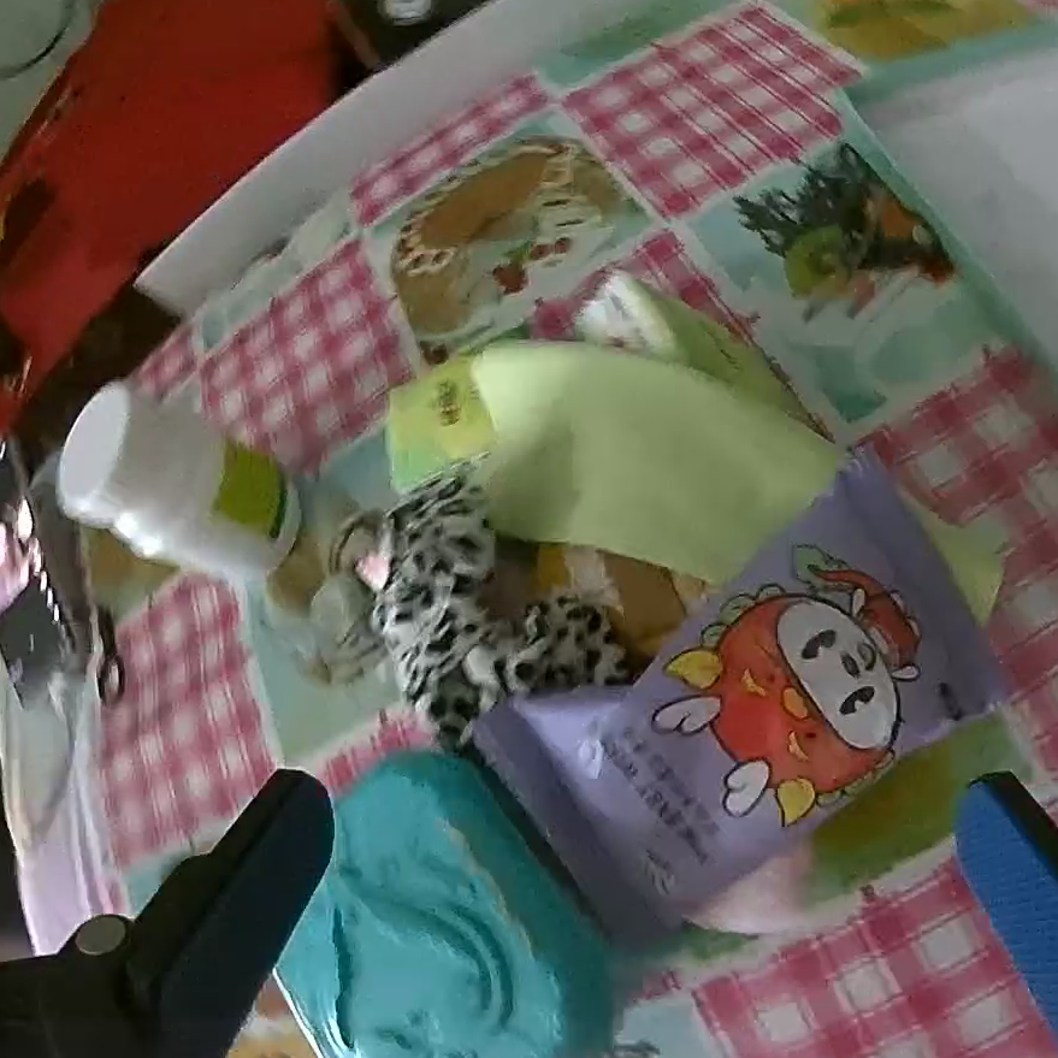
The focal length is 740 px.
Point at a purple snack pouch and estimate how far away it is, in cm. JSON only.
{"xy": [839, 654], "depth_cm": 13.7}
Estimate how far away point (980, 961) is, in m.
0.171
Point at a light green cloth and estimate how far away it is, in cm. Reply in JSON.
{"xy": [626, 453], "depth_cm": 17.2}
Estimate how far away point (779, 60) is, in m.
0.294
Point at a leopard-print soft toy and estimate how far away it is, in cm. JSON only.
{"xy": [459, 654], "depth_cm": 16.0}
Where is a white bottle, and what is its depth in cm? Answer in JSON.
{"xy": [145, 470], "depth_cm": 22.0}
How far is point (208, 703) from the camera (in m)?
0.288
